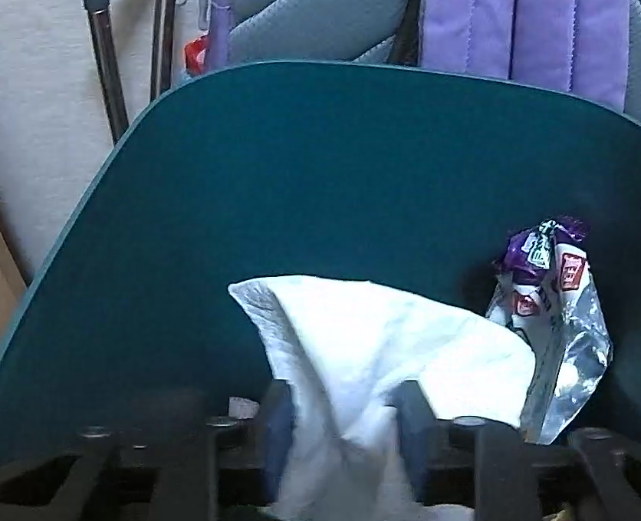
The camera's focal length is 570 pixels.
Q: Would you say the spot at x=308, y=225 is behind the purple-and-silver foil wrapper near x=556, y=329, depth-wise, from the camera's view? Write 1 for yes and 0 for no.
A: 1
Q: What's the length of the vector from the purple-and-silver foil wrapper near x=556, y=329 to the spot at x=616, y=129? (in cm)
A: 9.5 cm
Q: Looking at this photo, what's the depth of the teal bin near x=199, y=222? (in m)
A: 0.256 m
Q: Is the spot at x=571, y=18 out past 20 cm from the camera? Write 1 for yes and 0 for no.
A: 1
